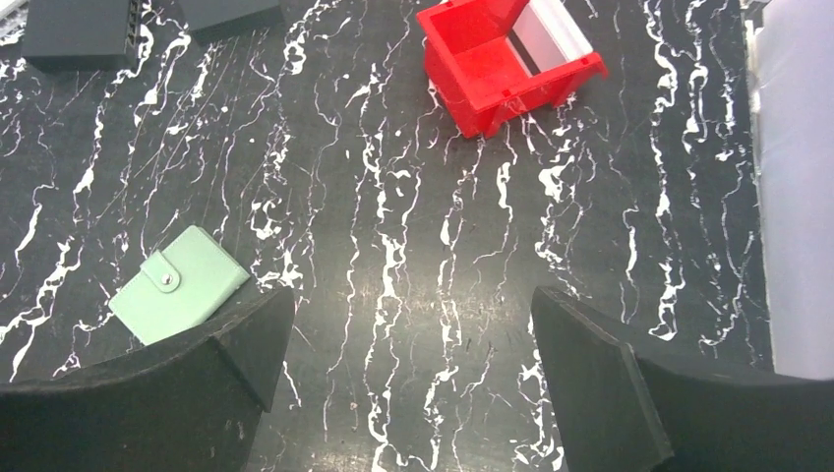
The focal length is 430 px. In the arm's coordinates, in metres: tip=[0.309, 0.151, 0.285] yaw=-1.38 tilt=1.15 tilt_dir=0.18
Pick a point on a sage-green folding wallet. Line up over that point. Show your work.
Sage-green folding wallet: at (189, 277)
Where the gripper would land: (404, 336)
Gap right in the image ≈ -0.201 m
Gap up in the image ≈ 0.054 m
Image right, in the arm's axes = (cos(yaw), sin(yaw)) = (cos(-1.38), sin(-1.38)) = (0.190, -0.982)
Image up, in the arm's axes = (-sin(yaw), cos(yaw)) = (0.982, 0.190)
Move = gap right × image right + gap up × image up = -0.201 × (0.190, -0.982) + 0.054 × (0.982, 0.190) = (0.015, 0.208) m
Target = tip + move = (0.309, 0.151) + (0.015, 0.208) = (0.324, 0.359) m
Distance to move = √(0.015² + 0.208²) = 0.209 m
Already lined up (within 0.02 m)? 0.209 ≥ 0.02, so no
